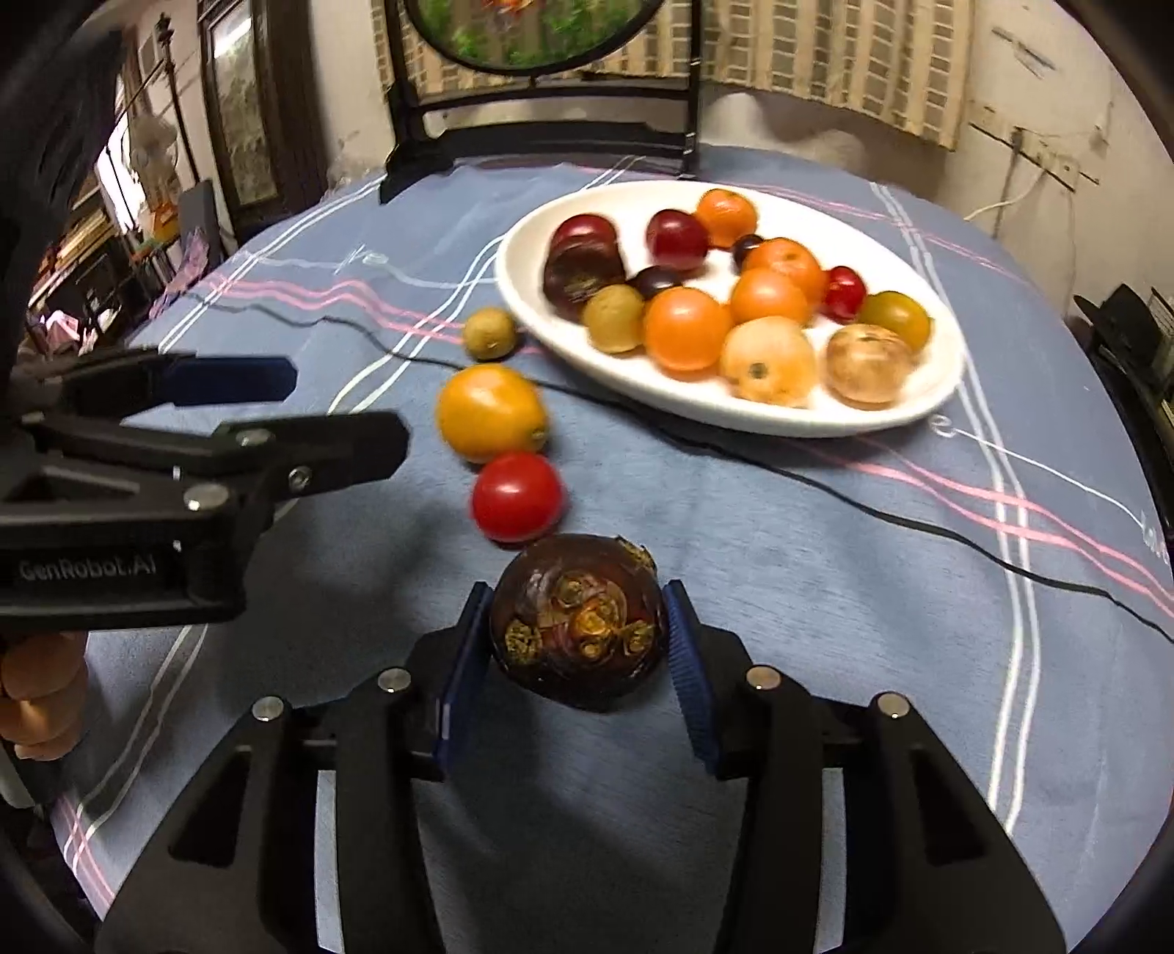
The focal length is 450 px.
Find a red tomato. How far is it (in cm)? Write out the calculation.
Location: (519, 498)
Endpoints: (473, 519), (558, 476)
Apparent size = √((558 - 473)² + (519 - 476)²) = 95 px
Real size ≈ 3.0 cm
Distance = focal length · real size / apparent size = 450 · 3.0 / 95 = 14.2 cm
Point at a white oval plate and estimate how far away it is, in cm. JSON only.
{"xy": [629, 203], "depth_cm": 27.3}
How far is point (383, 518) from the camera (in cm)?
15.6
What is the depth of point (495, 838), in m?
0.090
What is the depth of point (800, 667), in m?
0.114
